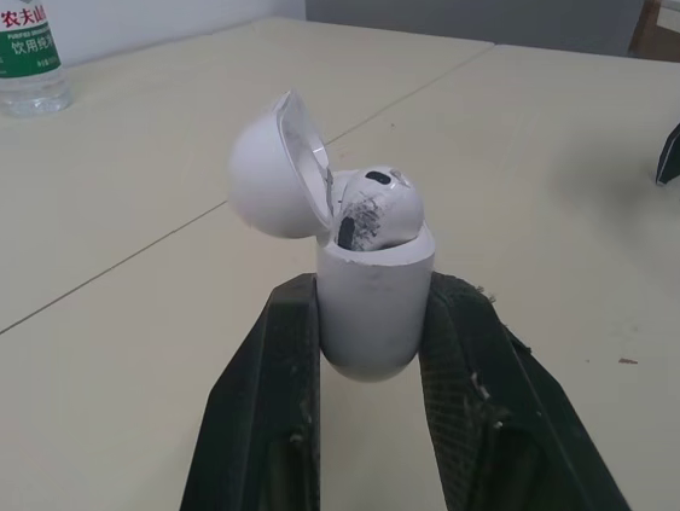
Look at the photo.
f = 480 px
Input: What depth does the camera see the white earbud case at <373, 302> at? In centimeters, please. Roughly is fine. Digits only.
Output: 8
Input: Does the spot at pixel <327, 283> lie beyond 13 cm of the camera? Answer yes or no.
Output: no
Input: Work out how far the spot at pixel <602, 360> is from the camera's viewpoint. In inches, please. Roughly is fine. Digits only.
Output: 8
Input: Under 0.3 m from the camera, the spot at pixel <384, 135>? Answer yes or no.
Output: no
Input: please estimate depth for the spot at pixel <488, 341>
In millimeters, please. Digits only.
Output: 70
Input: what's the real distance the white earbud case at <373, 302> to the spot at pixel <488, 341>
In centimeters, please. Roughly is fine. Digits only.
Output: 2
